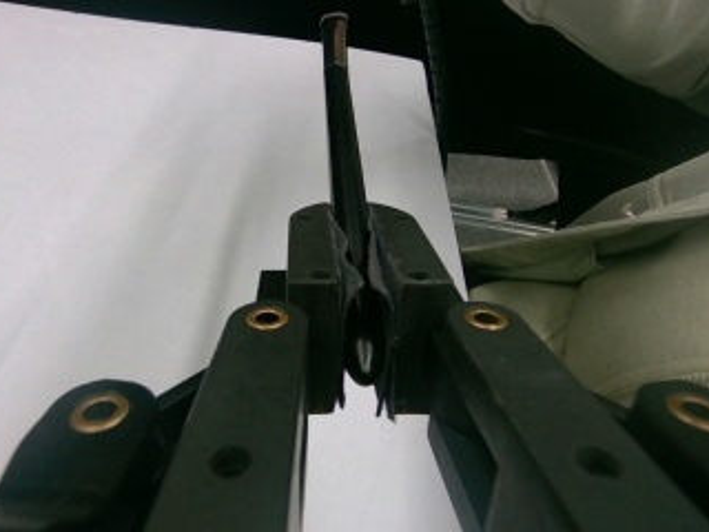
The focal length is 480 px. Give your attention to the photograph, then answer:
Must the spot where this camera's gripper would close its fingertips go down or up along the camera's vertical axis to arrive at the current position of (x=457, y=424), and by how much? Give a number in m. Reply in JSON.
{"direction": "down", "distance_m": 0.030}

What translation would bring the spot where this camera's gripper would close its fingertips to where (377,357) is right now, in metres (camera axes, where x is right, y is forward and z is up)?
(0.009, -0.017, -0.022)

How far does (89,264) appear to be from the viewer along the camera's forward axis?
250 mm

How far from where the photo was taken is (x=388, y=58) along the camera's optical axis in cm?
52.1

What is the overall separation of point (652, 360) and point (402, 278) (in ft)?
0.699

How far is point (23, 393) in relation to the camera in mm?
193

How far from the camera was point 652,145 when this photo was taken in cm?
44.4

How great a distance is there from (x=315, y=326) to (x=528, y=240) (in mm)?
300

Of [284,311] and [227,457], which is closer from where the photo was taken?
[227,457]

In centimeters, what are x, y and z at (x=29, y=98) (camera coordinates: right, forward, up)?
(-25.8, 36.0, 13.3)

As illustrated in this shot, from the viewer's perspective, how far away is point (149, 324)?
23.0 centimetres

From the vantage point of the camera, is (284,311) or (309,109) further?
(309,109)

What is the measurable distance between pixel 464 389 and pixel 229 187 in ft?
0.908

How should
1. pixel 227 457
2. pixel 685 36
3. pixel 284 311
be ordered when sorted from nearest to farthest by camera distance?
pixel 227 457, pixel 284 311, pixel 685 36

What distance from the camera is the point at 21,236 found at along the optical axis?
10.12 inches

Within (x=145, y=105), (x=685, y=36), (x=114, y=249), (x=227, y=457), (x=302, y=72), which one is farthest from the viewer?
(x=302, y=72)

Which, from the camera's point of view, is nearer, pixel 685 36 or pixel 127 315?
pixel 127 315

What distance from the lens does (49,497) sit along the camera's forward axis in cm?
4.6

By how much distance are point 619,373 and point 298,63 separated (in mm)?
389

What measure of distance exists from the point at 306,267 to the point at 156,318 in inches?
6.87

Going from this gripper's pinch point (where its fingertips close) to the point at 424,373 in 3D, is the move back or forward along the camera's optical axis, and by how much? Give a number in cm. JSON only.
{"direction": "back", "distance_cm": 2.2}

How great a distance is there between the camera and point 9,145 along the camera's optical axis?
0.314m

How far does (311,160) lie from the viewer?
0.357m

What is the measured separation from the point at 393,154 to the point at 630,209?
6.57 inches

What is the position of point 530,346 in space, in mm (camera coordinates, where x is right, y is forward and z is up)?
(25, 72, -12)

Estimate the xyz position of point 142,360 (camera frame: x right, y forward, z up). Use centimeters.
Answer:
(-9.8, 21.6, -4.4)

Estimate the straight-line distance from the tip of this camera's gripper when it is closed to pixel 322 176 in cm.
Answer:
24.6
